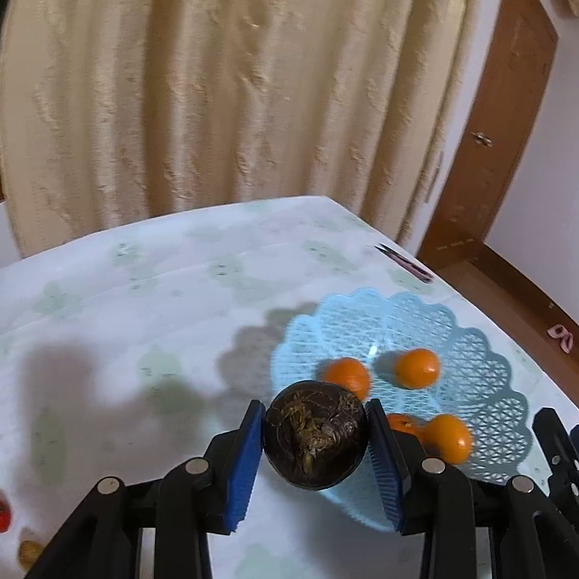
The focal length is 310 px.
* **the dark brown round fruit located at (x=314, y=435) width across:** 3.7 cm.
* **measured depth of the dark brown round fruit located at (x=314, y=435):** 9.5 cm.
